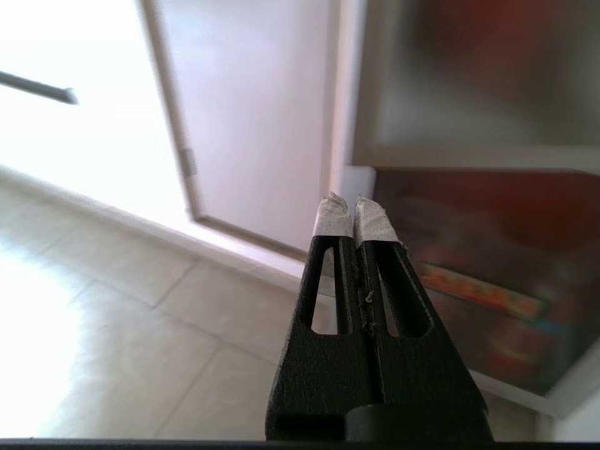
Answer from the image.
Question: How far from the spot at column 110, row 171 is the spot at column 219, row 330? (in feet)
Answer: 2.5

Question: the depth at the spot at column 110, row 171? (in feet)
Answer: 5.3

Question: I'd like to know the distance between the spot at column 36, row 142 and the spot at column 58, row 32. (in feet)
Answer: 2.1

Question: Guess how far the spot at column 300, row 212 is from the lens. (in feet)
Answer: 4.3

